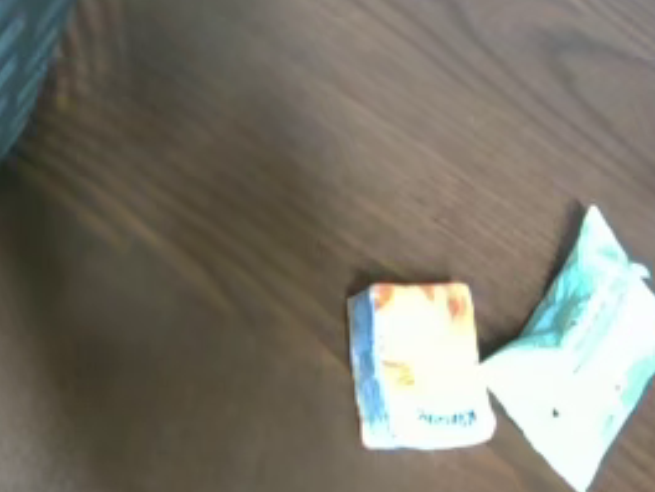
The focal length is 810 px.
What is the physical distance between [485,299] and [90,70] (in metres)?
0.232

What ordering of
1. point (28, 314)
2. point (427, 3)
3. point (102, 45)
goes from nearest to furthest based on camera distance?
point (28, 314) → point (102, 45) → point (427, 3)

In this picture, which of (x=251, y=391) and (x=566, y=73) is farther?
(x=566, y=73)

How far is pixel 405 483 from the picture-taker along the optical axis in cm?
38.6

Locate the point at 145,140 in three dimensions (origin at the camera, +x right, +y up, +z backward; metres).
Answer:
(-0.090, 0.052, -0.392)

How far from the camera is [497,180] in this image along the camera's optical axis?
469 mm

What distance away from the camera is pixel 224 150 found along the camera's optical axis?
0.407 m

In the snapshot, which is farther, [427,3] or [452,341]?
[427,3]

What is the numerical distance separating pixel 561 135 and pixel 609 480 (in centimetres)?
19.3

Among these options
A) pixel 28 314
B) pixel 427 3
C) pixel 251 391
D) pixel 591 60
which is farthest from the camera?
pixel 591 60

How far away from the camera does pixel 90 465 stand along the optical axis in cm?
32.8

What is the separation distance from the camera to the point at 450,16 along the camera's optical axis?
49.7 centimetres

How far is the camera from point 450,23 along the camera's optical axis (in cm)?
49.6

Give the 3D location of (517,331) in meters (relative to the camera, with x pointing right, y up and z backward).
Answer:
(0.094, -0.045, -0.440)

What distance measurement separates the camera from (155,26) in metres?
0.416

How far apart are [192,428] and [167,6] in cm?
22.0

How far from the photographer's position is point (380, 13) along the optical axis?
0.478 m

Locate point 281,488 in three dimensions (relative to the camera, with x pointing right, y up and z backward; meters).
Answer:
(-0.021, -0.109, -0.361)

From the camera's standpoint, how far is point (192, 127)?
1.328ft

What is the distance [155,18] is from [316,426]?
222mm

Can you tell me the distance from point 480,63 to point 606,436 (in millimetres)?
216

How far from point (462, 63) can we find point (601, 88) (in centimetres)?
9.2

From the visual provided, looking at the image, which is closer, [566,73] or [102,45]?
[102,45]
